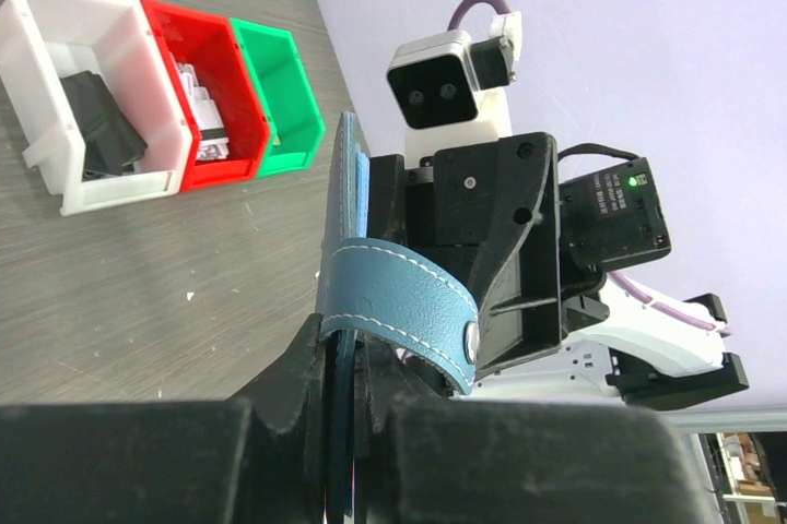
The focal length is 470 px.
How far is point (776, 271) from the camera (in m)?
0.69
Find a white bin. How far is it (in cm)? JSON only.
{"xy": [31, 51], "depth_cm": 35.3}
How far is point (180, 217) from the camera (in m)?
0.52
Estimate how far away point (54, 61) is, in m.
0.44
